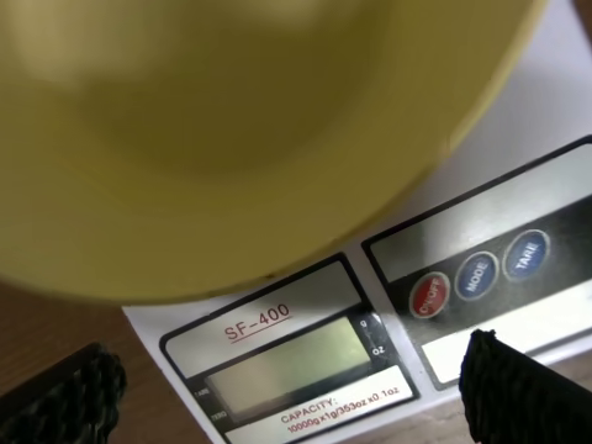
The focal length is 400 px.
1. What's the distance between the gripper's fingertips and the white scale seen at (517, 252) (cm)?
7.1
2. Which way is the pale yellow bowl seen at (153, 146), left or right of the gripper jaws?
left
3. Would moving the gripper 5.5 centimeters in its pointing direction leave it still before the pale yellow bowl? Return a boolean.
false
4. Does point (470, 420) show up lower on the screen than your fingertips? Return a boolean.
true
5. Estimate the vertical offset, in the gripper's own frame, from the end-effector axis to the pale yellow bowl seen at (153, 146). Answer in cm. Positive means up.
4.5
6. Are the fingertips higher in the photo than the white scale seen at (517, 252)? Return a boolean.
false
